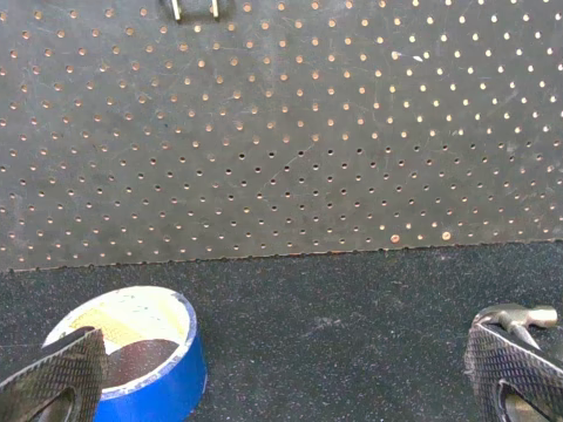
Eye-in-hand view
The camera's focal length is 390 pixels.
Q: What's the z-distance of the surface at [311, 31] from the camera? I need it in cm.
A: 28.7 centimeters.
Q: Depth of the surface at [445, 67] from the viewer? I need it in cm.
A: 29.8 centimeters.
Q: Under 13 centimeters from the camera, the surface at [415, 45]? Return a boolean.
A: False
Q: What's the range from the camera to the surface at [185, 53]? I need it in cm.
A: 29.5 centimeters.
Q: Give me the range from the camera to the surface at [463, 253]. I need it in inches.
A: 14.3 inches.
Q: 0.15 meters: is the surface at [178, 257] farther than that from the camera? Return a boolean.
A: True
